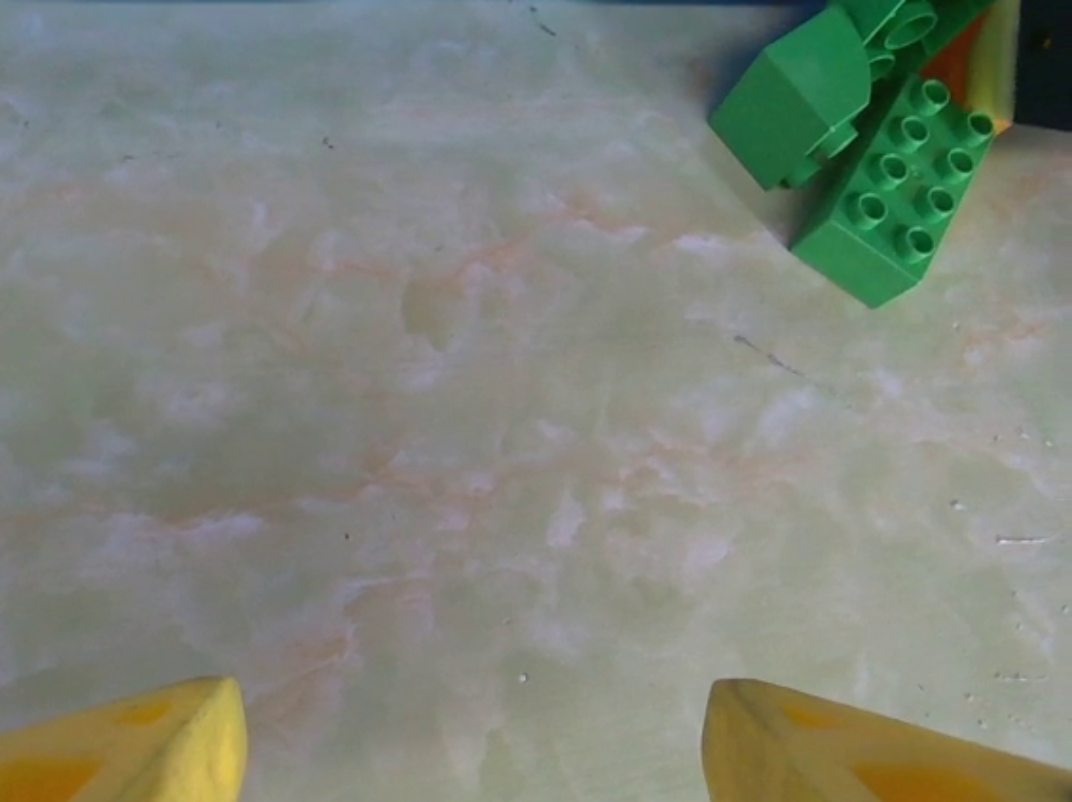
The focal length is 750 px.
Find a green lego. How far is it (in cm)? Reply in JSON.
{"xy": [875, 230], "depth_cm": 20.6}
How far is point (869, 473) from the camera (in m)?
0.21
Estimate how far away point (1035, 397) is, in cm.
22.4
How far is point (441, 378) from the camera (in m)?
0.19
